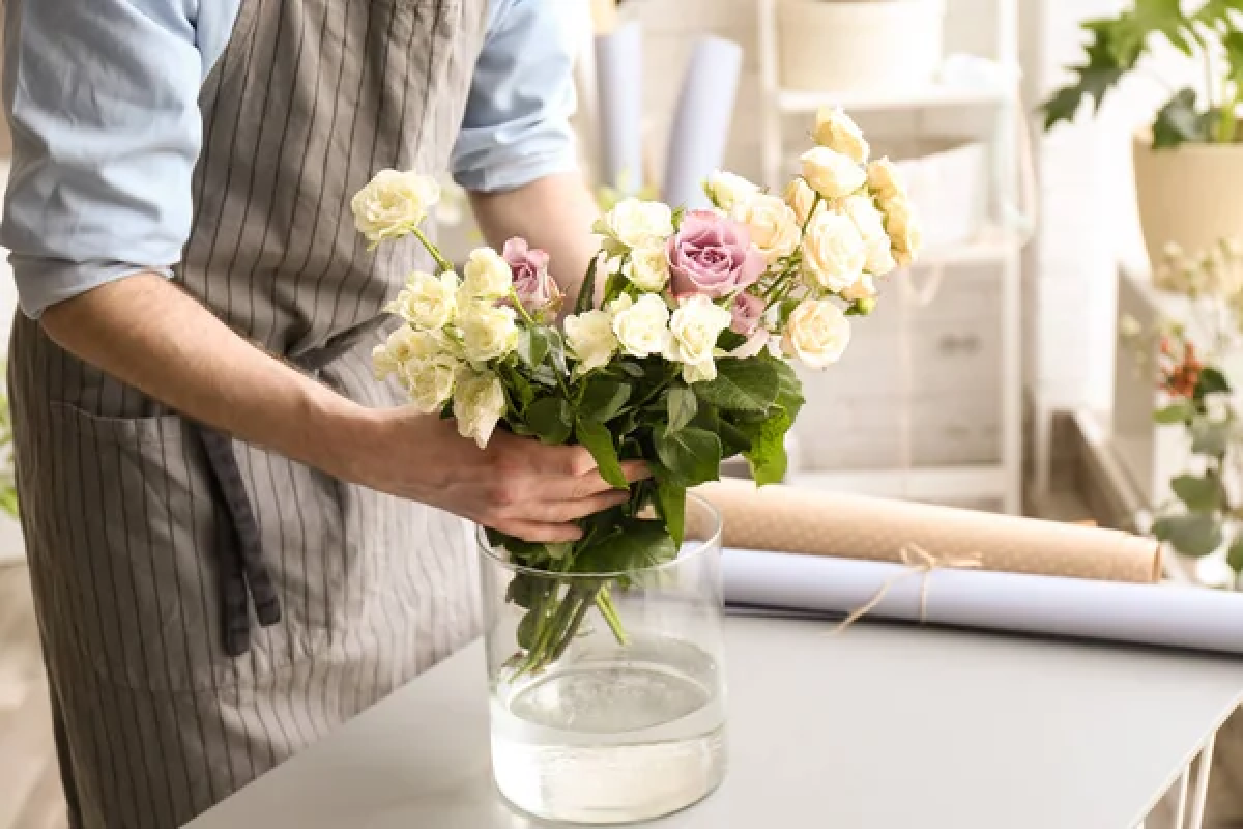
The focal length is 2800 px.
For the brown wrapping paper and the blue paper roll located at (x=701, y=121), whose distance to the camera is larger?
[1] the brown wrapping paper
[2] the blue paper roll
2
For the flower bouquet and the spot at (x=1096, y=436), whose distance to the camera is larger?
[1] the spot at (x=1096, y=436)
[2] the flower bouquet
1
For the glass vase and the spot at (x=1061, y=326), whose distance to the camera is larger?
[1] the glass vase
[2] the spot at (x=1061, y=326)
2
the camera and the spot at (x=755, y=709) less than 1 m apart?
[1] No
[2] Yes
1
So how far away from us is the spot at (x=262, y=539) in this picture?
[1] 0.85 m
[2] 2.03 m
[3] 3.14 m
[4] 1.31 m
2
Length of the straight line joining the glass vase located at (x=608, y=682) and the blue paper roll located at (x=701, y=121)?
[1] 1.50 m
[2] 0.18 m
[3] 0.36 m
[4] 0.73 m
1
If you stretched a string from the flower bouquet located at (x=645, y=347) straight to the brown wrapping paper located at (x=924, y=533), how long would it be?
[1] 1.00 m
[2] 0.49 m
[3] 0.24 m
2
